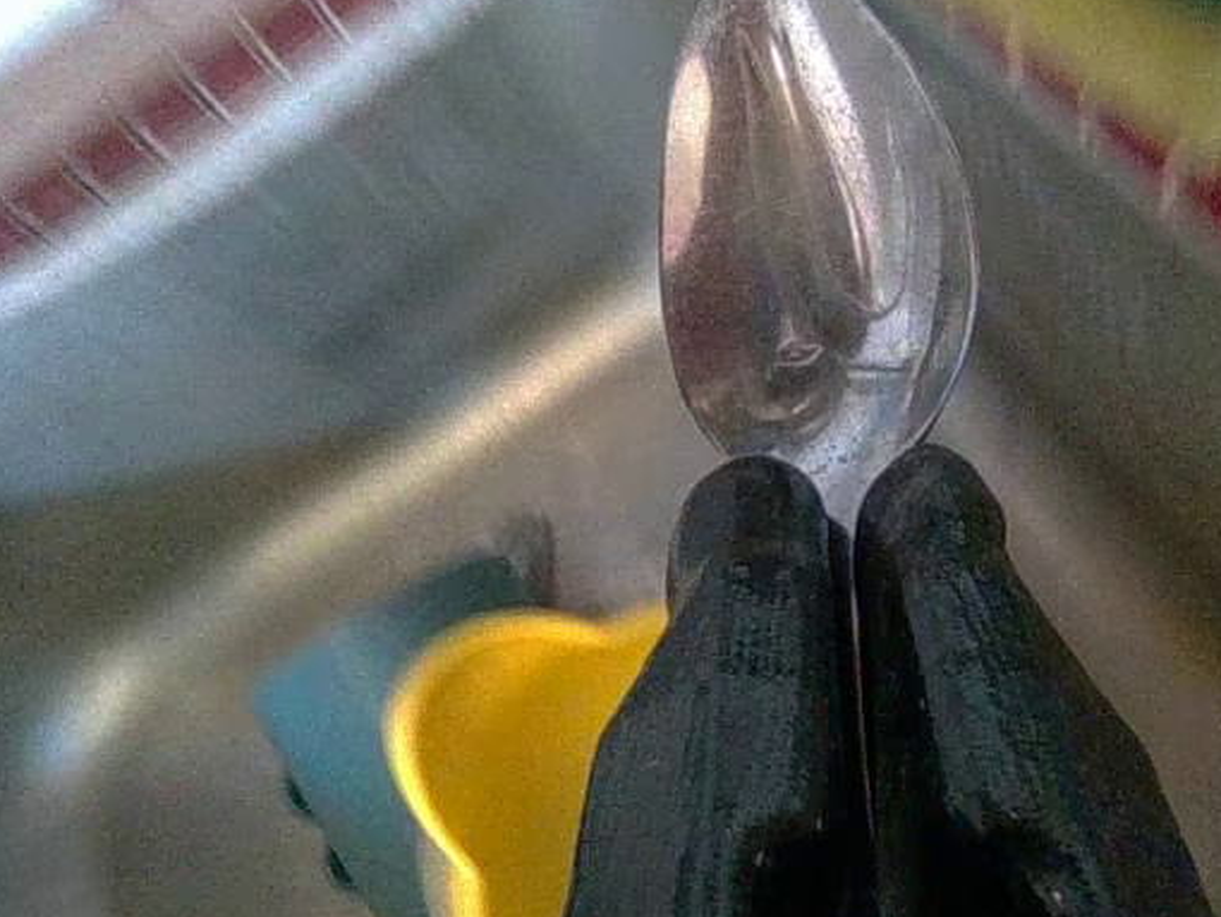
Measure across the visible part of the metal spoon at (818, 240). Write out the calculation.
Actual size ≈ 4.3 cm
Edges: (661, 240), (973, 240)
Size in pixels = 973 - 661 = 312 px
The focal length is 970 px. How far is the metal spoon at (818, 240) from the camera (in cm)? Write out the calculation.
Distance from the camera = focal length * actual size / size in pixels = 970 * 4.3 / 312 = 13.4 cm
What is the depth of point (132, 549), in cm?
32.6
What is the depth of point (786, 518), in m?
0.084
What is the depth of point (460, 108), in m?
0.262
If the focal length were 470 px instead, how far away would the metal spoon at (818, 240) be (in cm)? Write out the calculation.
Distance from the camera = focal length * actual size / size in pixels = 470 * 4.3 / 312 = 6.5 cm
